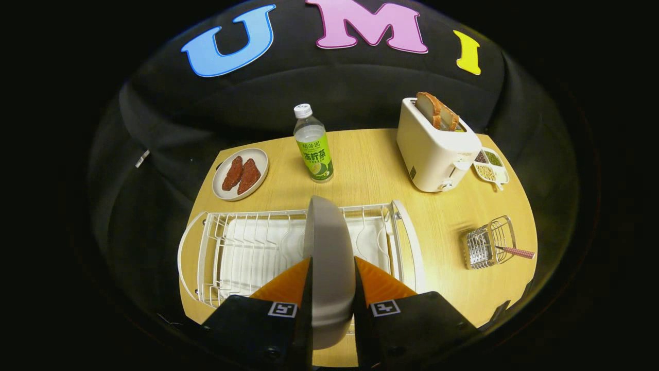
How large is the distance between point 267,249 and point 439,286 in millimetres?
363

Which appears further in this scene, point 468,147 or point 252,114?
point 252,114

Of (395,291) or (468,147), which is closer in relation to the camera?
(395,291)

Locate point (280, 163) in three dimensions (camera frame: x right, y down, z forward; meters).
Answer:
(-0.158, -0.096, 0.466)

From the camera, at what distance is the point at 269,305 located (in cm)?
6.2

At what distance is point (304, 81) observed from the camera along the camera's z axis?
380 millimetres

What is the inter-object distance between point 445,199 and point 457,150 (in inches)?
6.38

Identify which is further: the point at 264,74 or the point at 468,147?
the point at 264,74

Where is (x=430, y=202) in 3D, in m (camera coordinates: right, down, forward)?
(0.217, 0.027, 0.341)

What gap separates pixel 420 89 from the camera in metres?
0.412

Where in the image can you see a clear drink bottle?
[313, 144]

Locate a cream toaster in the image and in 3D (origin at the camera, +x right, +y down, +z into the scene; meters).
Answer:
(435, 150), at (0.173, -0.084, 0.246)

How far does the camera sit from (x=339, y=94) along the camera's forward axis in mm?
434

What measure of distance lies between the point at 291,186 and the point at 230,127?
1.250 feet

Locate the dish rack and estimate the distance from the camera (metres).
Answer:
[247,253], 0.312 metres

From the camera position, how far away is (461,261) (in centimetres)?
25.0

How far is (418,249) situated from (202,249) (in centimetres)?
38.8

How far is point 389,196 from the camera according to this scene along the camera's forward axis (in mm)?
365

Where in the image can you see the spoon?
[514, 252]

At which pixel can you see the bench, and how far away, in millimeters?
(370, 169), 415 millimeters

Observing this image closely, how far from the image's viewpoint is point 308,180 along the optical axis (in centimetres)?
41.8

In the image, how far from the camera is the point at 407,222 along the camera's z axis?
207mm

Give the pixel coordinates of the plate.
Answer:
(329,257)
